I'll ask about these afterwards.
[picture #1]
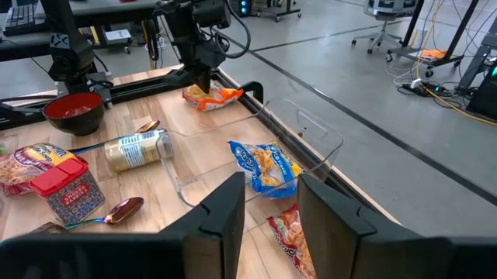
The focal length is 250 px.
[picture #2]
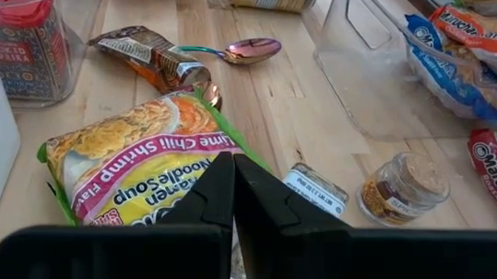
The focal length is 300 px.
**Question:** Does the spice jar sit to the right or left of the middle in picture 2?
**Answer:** right

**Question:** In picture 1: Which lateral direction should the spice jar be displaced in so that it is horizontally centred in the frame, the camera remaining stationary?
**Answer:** right

